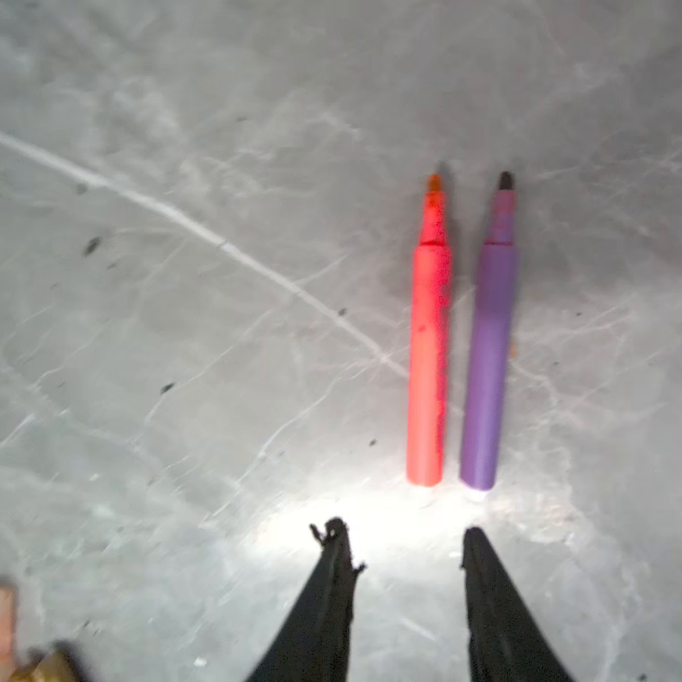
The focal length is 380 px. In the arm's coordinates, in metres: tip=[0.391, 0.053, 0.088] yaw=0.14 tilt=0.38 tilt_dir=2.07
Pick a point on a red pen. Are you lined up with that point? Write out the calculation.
Red pen: at (427, 354)
Going straight down, the gripper lands at: (420, 446)
Error right in the image: about 0.003 m
Error up in the image: about 0.036 m
Image right, in the arm's axes = (cos(yaw), sin(yaw)) = (cos(0.14), sin(0.14)) = (0.990, 0.140)
Image up, in the arm's axes = (-sin(yaw), cos(yaw)) = (-0.140, 0.990)
Move = error right * image right + error up * image up = 0.003 * (0.990, 0.140) + 0.036 * (-0.140, 0.990) = (-0.002, 0.036) m
New position = tip + move = (0.391, 0.053) + (-0.002, 0.036) = (0.389, 0.089) m
Distance to move = sqrt((-0.002)^2 + 0.036^2) = 0.036 m
Lined up (within 0.02 m)? 0.036 >= 0.02, so no
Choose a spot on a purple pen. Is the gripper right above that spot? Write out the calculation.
Purple pen: at (489, 354)
Going straight down, the gripper lands at: (420, 446)
Error right in the image: about 0.027 m
Error up in the image: about 0.037 m
Image right, in the arm's axes = (cos(yaw), sin(yaw)) = (cos(0.14), sin(0.14)) = (0.990, 0.140)
Image up, in the arm's axes = (-sin(yaw), cos(yaw)) = (-0.140, 0.990)
Move = error right * image right + error up * image up = 0.027 * (0.990, 0.140) + 0.037 * (-0.140, 0.990) = (0.022, 0.040) m
New position = tip + move = (0.391, 0.053) + (0.022, 0.040) = (0.413, 0.093) m
Distance to move = sqrt(0.022^2 + 0.040^2) = 0.046 m
Lined up (within 0.02 m)? 0.046 >= 0.02, so no
